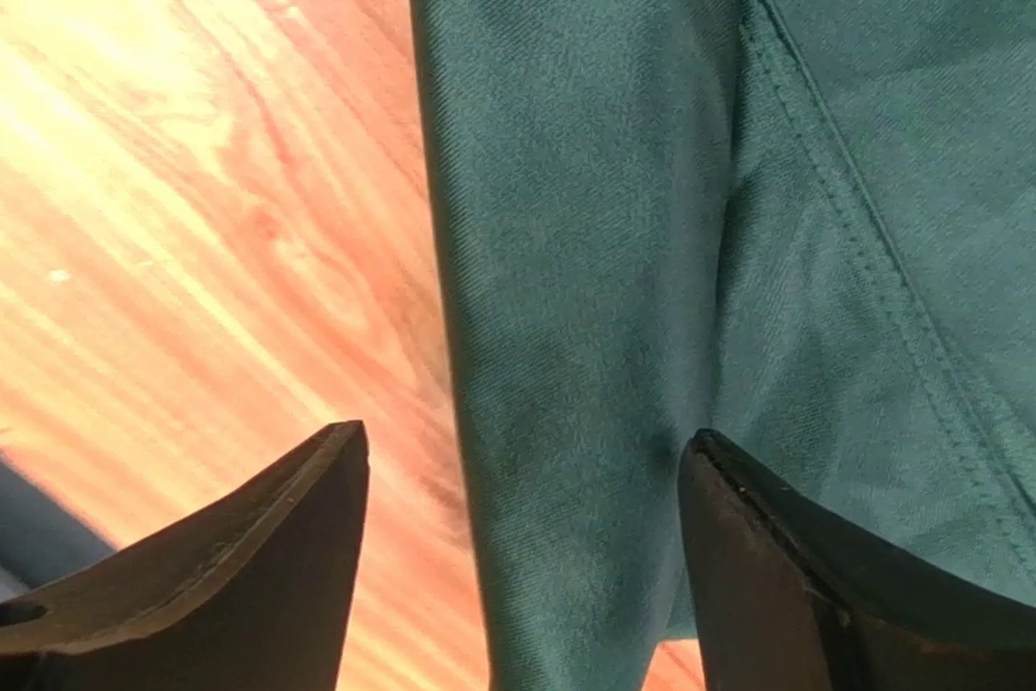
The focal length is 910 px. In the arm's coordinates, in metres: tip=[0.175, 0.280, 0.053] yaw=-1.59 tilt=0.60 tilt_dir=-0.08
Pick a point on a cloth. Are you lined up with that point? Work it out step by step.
Cloth: at (928, 126)
Where the gripper would land if lowered straight down: (517, 425)
Offset right in the picture ≈ 0.080 m
Offset up in the picture ≈ 0.050 m
Picture right, in the arm's axes = (cos(yaw), sin(yaw)) = (cos(-1.59), sin(-1.59)) = (-0.019, -1.000)
Picture up, in the arm's axes = (-sin(yaw), cos(yaw)) = (1.000, -0.019)
Move = offset right · picture right + offset up · picture up = 0.080 · (-0.019, -1.000) + 0.050 · (1.000, -0.019) = (0.048, -0.081) m
New position = tip + move = (0.175, 0.280) + (0.048, -0.081) = (0.223, 0.199) m
Length of the move = √(0.048² + (-0.081)²) = 0.094 m
Lined up (within 0.02 m)? 0.094 ≥ 0.02, so no
